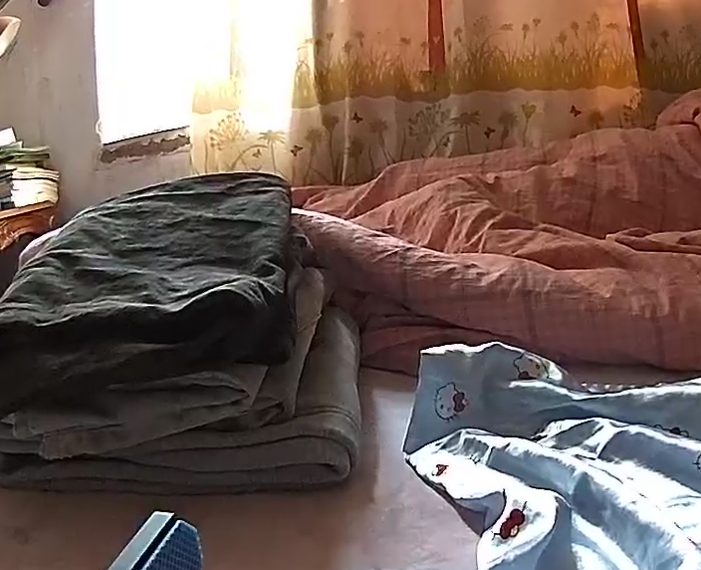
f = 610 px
### Between the surface at (471, 210) and the surface at (580, 562), how far is it?
Looks like 0.53 m.

### How far away does the surface at (580, 562) sit from the point where this was shot?
I'd say 0.26 m.

### Tell me the distance from the viewpoint to the surface at (414, 137).
Approximately 1.44 m.

### Which is the more faraway one, the surface at (74, 61) or the surface at (686, 78)?
The surface at (74, 61), by depth.

### How far is the surface at (471, 210) from me, looking through this camera?
Roughly 0.74 m from the viewpoint.

### how far the surface at (363, 22) from the surface at (414, 137)
Somewhere around 0.31 m.

